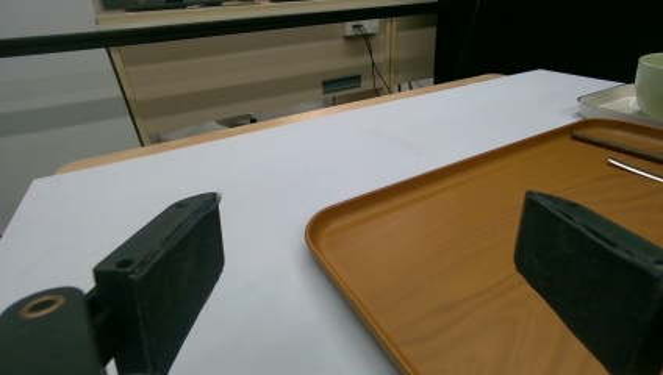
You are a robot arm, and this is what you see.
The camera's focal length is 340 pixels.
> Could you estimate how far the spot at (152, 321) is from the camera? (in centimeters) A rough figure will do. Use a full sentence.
The spot at (152, 321) is at a depth of 6 cm.
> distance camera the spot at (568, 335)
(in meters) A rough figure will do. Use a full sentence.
The distance from the camera to the spot at (568, 335) is 0.16 m.
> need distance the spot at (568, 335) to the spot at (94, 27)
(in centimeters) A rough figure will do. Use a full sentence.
In the real scene, the spot at (568, 335) and the spot at (94, 27) are separated by 137 cm, point to point.
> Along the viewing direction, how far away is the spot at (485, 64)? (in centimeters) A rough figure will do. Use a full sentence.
The spot at (485, 64) sits 131 cm from the camera.
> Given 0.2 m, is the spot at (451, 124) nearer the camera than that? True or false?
false
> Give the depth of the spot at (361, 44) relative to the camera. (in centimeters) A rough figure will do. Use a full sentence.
The spot at (361, 44) lies at roughly 152 cm from the camera.
